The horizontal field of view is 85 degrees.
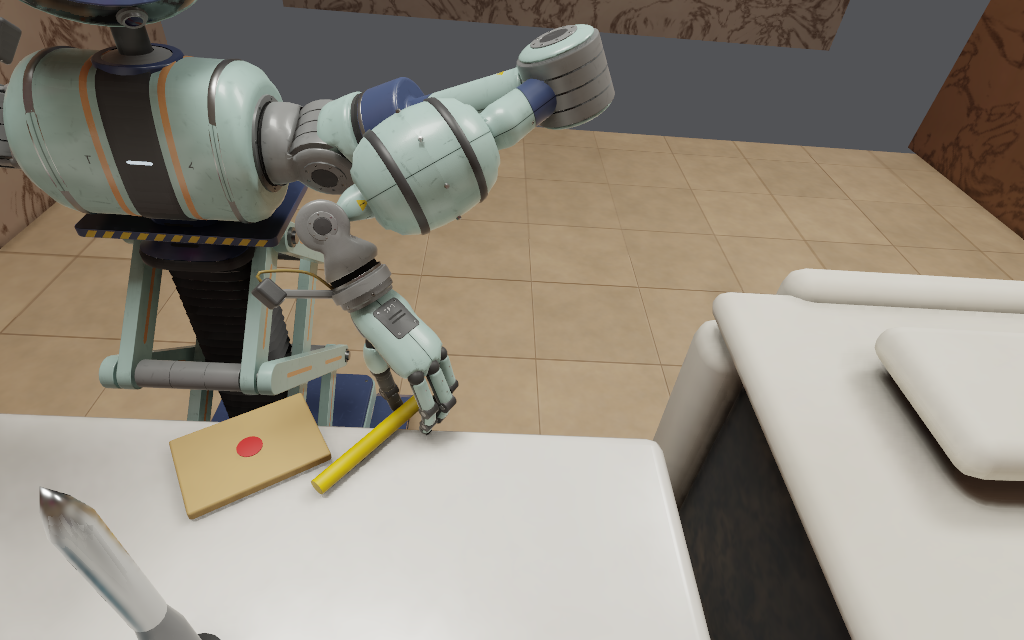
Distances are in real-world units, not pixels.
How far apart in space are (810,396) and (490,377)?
51.79 inches

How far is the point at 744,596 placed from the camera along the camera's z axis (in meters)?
0.80

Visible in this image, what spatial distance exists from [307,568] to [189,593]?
0.322ft

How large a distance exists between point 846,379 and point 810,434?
11.9 cm

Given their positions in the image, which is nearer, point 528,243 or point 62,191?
point 62,191

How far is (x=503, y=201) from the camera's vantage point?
2.80m

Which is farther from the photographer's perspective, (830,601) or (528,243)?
(528,243)

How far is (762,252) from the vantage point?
8.619 feet

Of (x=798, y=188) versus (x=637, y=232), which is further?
(x=798, y=188)

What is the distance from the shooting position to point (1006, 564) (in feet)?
1.70

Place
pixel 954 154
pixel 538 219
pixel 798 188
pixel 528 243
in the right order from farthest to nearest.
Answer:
pixel 954 154
pixel 798 188
pixel 538 219
pixel 528 243

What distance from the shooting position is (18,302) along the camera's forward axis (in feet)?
6.57

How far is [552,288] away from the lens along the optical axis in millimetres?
2298

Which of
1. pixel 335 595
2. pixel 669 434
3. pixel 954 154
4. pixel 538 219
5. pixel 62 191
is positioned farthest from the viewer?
pixel 954 154

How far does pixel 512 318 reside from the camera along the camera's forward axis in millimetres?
2139

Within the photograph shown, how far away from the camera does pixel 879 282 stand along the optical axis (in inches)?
31.83

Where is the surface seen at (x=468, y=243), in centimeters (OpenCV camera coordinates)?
(-19.3, -33.9, 249.8)

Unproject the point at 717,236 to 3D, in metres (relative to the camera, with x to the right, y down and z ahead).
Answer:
(0.986, -0.400, 2.705)

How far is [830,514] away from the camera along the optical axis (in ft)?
1.79

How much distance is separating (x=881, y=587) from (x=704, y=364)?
389 mm

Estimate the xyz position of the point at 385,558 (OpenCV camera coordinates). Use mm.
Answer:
(-119, 224, 529)

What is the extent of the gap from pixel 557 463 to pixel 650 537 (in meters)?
0.12

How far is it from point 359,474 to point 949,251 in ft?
10.52
